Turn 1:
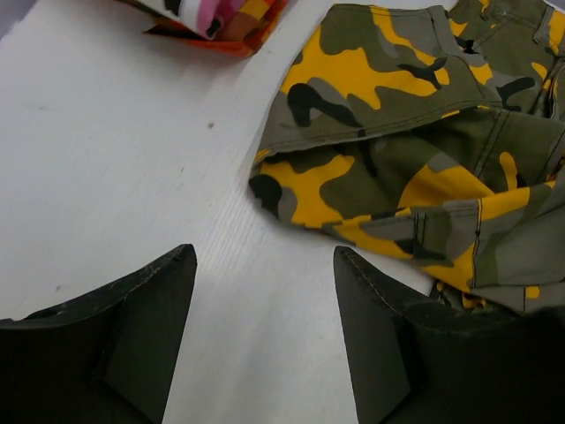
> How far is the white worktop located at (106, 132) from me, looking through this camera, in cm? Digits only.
33.6
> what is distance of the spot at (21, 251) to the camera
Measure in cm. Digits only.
30.2
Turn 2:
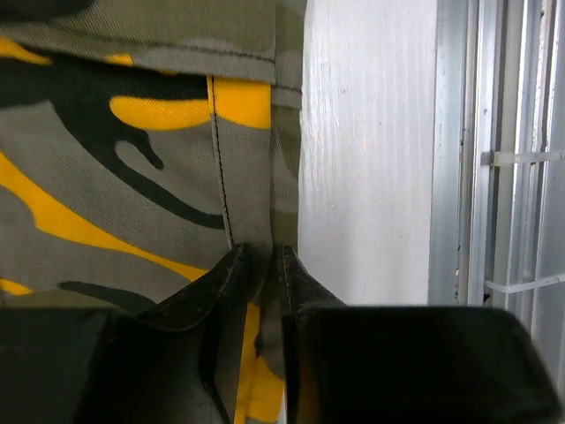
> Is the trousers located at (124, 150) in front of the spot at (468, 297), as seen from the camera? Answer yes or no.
Yes
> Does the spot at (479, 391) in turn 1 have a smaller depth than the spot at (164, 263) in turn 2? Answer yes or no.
Yes
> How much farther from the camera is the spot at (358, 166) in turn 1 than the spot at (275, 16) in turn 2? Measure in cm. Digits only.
23.6
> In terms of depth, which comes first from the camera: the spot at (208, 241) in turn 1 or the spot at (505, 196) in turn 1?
spot at (505, 196) in turn 1
